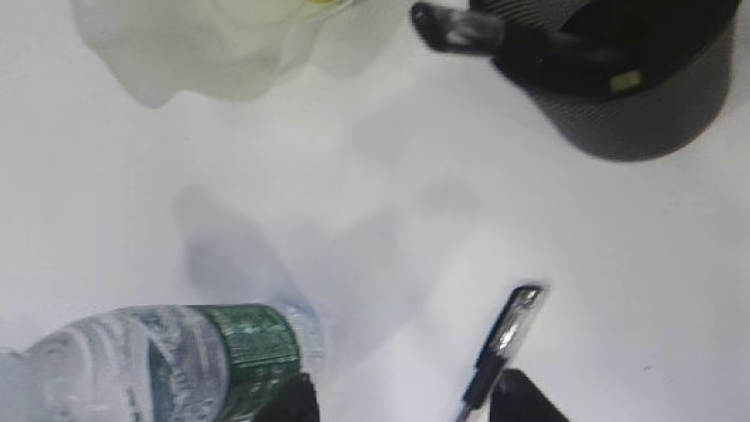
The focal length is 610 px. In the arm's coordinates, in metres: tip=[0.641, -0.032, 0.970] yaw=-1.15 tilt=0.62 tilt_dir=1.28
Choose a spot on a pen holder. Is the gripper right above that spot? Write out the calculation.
Pen holder: at (657, 104)
Where the gripper would land: (579, 301)
Gap right in the image ≈ 0.037 m
Gap up in the image ≈ 0.072 m
Image right, in the arm's axes = (cos(yaw), sin(yaw)) = (cos(-1.15), sin(-1.15)) = (0.408, -0.913)
Image up, in the arm's axes = (-sin(yaw), cos(yaw)) = (0.913, 0.408)
Move = gap right × image right + gap up × image up = 0.037 × (0.408, -0.913) + 0.072 × (0.913, 0.408) = (0.081, -0.004) m
New position = tip + move = (0.641, -0.032) + (0.081, -0.004) = (0.722, -0.036) m
Distance to move = √(0.081² + (-0.004)²) = 0.081 m
Lined up (within 0.02 m)? 0.081 ≥ 0.02, so no
